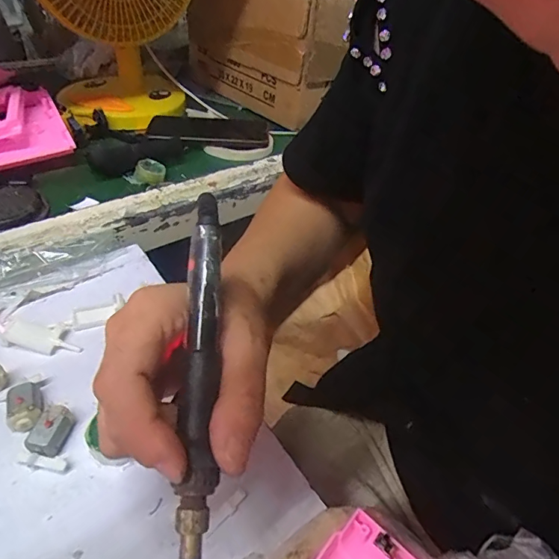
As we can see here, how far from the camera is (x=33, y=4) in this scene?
4.348ft

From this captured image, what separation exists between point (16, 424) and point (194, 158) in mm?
383

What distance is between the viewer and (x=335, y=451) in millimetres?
364

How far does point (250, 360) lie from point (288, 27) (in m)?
0.512

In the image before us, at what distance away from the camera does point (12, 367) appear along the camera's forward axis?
0.318 m

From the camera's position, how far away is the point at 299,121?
631mm

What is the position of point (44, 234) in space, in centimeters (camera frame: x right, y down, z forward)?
(-22.2, -4.3, 40.5)

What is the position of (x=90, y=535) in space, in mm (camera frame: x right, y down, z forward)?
(-102, 136, 249)

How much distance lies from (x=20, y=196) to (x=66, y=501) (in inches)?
12.96

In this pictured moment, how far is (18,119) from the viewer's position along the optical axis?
500mm

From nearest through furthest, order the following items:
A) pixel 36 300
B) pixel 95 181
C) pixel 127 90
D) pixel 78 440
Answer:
pixel 78 440, pixel 36 300, pixel 95 181, pixel 127 90

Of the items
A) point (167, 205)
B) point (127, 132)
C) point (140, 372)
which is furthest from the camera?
point (127, 132)

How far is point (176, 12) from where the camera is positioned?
1.861 feet

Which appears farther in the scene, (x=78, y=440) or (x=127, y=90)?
(x=127, y=90)

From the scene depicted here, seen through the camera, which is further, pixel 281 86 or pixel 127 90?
pixel 127 90

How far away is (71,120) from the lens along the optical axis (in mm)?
546

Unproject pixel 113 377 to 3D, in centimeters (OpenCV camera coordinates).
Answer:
(-6.3, 3.6, 17.0)

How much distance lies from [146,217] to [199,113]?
0.286 m

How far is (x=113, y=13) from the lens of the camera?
1.768ft

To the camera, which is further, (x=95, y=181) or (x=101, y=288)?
(x=95, y=181)

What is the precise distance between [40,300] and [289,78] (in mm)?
431

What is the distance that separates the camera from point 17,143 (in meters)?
0.505

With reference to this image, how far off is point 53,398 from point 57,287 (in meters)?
0.110
